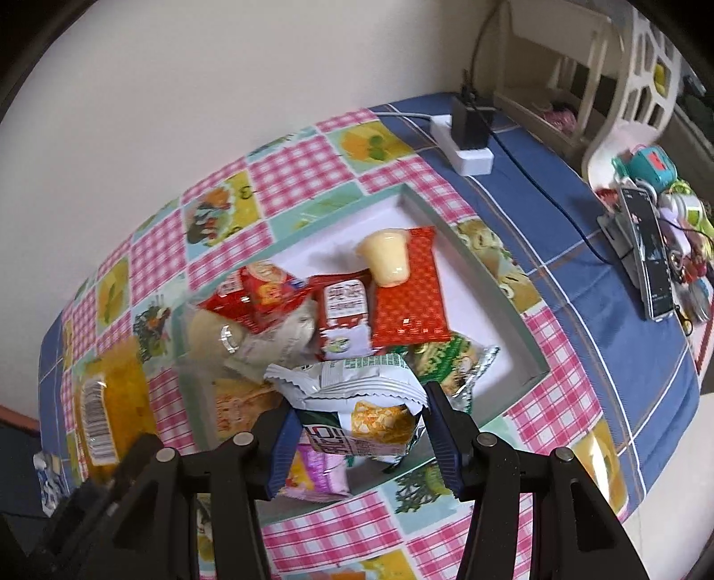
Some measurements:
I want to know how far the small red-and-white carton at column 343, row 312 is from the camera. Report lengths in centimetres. Maybe 21.8 cm.
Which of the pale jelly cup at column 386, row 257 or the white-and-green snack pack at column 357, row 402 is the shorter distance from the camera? It looks like the white-and-green snack pack is nearer.
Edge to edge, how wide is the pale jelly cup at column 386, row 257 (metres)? That'd be about 0.037 m.
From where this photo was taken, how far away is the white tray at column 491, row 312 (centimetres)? 22.2 cm from the camera.
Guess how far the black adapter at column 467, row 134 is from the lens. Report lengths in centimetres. Somewhere near 25.1 cm.
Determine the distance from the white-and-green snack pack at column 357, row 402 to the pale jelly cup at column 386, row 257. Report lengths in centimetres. roughly 13.8 cm
